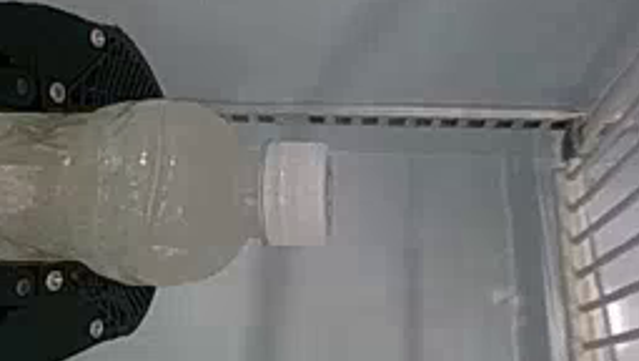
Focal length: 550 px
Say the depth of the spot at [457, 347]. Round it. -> 28 centimetres
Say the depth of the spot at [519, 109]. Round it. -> 27 centimetres
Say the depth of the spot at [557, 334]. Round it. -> 27 centimetres
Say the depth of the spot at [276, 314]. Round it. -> 29 centimetres
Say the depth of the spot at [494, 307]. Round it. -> 29 centimetres
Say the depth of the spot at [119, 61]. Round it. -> 16 centimetres
